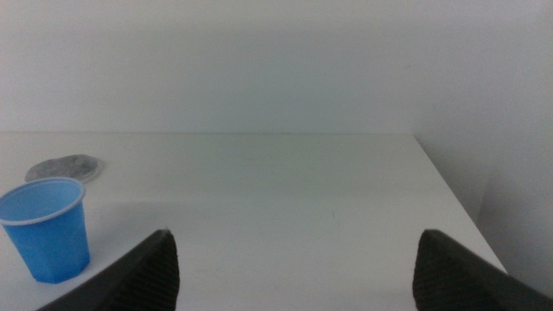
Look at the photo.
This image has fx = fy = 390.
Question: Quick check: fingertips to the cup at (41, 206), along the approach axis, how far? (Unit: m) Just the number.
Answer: 0.218

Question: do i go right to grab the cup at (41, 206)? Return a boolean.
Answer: False

